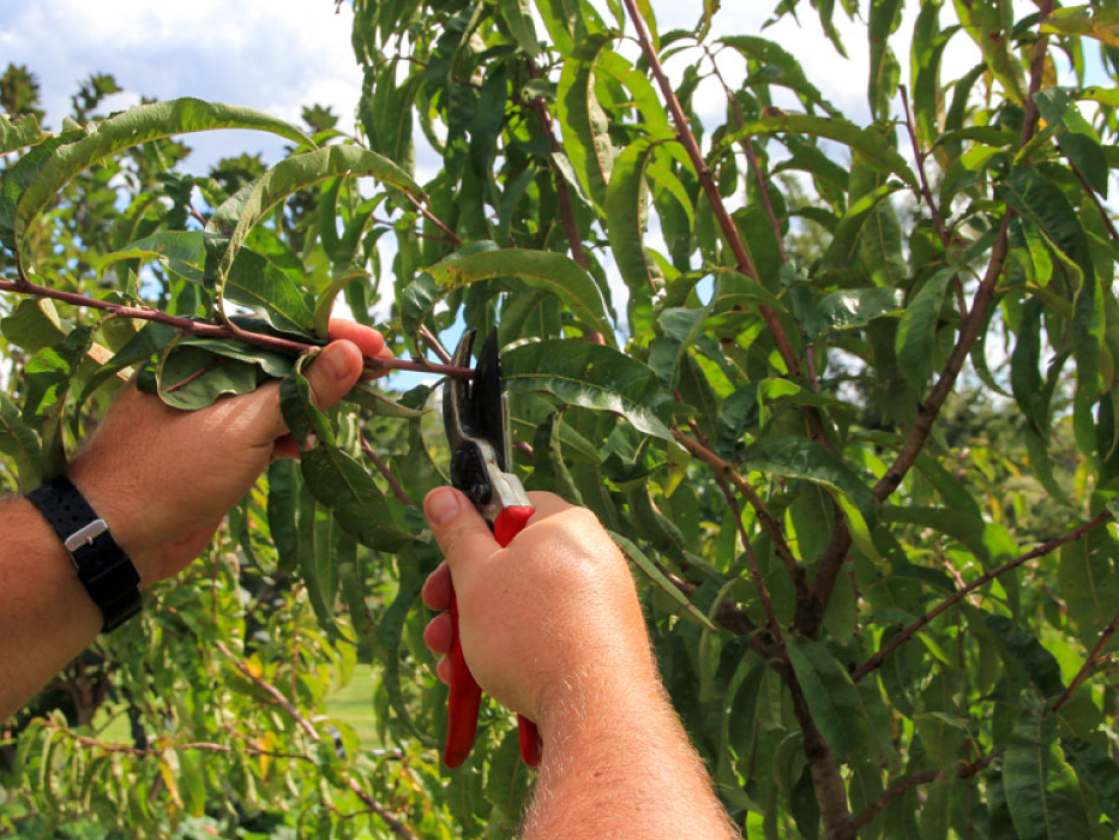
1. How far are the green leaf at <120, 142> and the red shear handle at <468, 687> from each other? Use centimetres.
Just about 30.1 centimetres.
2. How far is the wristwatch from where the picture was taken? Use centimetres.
67.0 centimetres from the camera.
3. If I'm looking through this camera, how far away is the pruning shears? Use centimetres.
Roughly 66.3 centimetres.
